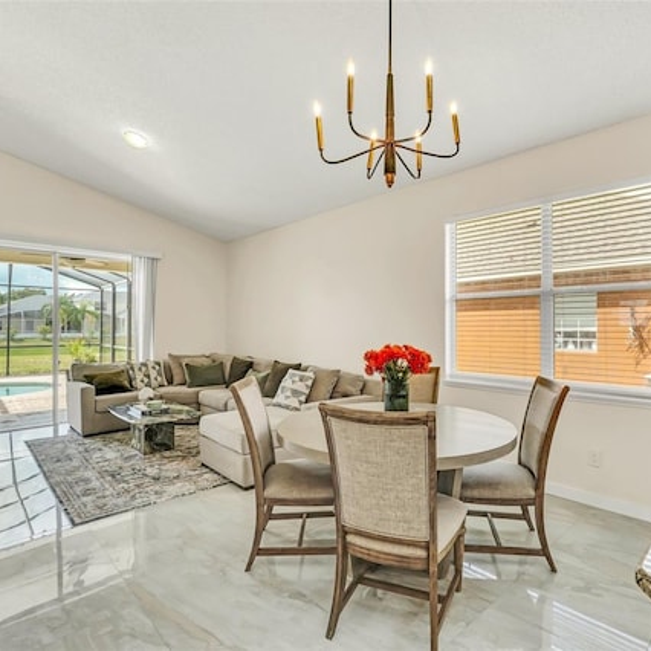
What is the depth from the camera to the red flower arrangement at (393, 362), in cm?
251.6
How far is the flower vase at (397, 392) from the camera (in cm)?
252.3
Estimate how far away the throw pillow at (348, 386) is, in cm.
457.0
